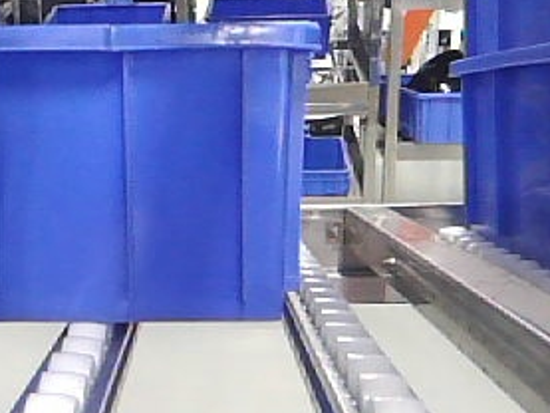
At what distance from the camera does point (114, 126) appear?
About 550 mm

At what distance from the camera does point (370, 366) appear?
About 488 mm

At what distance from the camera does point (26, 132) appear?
About 548 mm

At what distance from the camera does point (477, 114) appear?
About 884 mm

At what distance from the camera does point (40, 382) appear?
About 501 mm

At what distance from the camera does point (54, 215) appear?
About 556 mm

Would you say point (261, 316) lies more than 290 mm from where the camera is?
Yes

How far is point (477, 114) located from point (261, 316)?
About 365 mm

